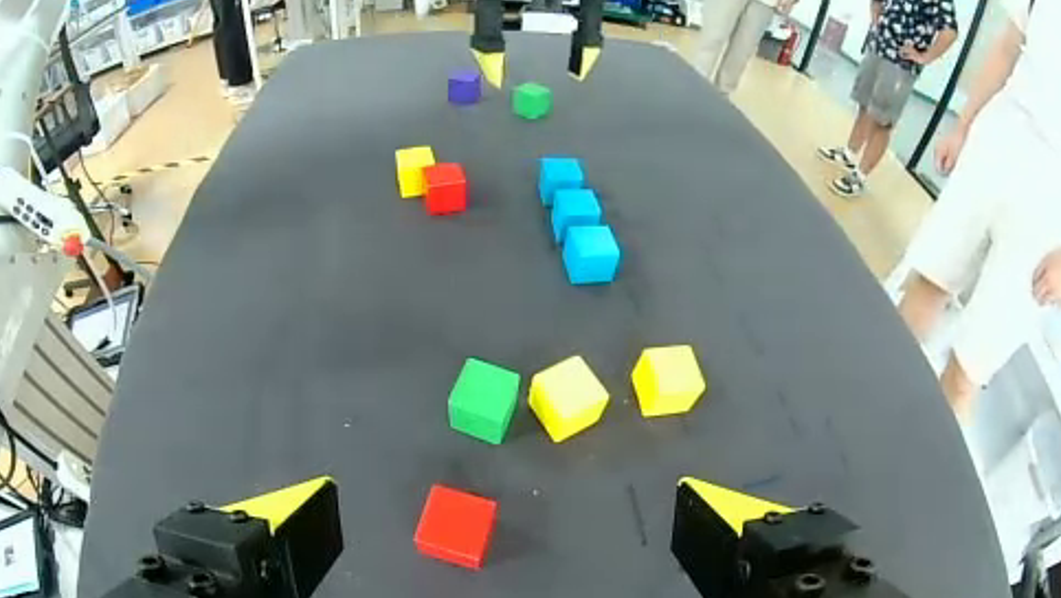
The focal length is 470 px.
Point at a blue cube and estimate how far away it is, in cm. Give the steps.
Position in the image: (589, 245)
Edge pixels: (590, 225), (590, 282)
Size in the image = 282 - 225 = 57 px
Physical size: about 4.0 cm
Depth = focal length * physical size / size in the image = 470 * 4.0 / 57 = 33.0 cm
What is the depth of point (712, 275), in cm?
34.9
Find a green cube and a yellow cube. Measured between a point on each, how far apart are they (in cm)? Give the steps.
Green cube: at (482, 399), depth: about 23.1 cm
Yellow cube: at (668, 381), depth: about 24.8 cm
Difference across the image: about 10.1 cm
Depth difference = 24.8 - 23.1 = 1.7 cm
Total distance = sqrt(difference across the image^2 + depth difference^2) = sqrt(10.1^2 + 1.7^2) = 10.2 cm
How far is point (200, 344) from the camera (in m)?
0.27
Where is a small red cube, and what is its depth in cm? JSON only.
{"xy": [458, 519], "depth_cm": 19.2}
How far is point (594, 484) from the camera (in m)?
0.24
